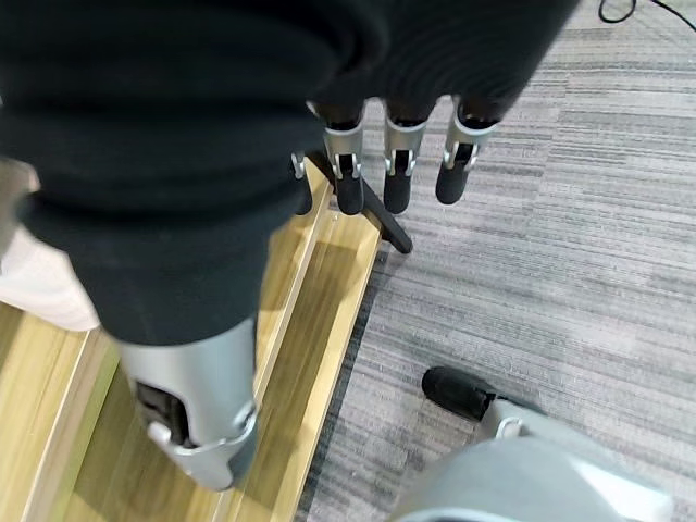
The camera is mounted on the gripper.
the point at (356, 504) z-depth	53.7 centimeters
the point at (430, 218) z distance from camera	59.6 centimeters
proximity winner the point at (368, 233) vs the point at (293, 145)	the point at (293, 145)
